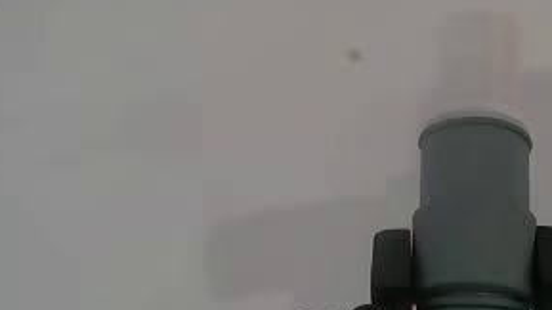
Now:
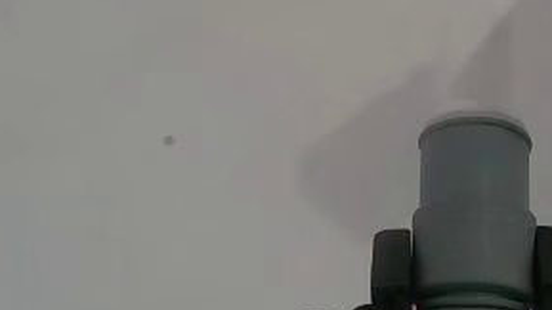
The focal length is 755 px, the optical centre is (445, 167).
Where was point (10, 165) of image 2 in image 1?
[176, 23]
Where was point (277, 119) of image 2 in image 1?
[485, 75]
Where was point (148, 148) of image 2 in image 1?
[329, 56]
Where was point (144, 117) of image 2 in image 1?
[334, 20]
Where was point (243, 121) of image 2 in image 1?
[445, 63]
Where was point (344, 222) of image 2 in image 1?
hidden
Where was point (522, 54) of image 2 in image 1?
out of view
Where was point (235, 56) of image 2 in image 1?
out of view
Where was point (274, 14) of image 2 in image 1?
out of view
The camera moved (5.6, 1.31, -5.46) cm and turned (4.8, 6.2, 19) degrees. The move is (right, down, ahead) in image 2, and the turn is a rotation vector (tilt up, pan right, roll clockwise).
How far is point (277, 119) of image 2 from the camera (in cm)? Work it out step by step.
Same point in image 1: (485, 75)
Lens distortion: small
Without the rotation = (485, 75) rotated by (-4.8, -6.2, -19) degrees = (383, 143)
Disparity in x = 383 - 277 = 106 px
Pixels from centre = 383 - 445 = -62 px
Depth = (focal length * move right - pixels from centre * move ahead) / disparity = (755 * 5.6 - (-62) * (-5.46)) / 106 = (4228 - 338.52) / 106 = 3889.48 / 106 = 36.7 cm
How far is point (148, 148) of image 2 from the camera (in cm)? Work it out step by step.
Same point in image 1: (329, 56)
Lens distortion: small
Without the rotation = (329, 56) rotated by (-4.8, -6.2, -19) degrees = (226, 175)
Disparity in x = 226 - 148 = 78 px
Pixels from centre = 226 - 445 = -219 px
Depth = (focal length * move right - pixels from centre * move ahead) / disparity = (755 * 5.6 - (-219) * (-5.46)) / 78 = (4228 - 1195.74) / 78 = 3032.26 / 78 = 38.9 cm
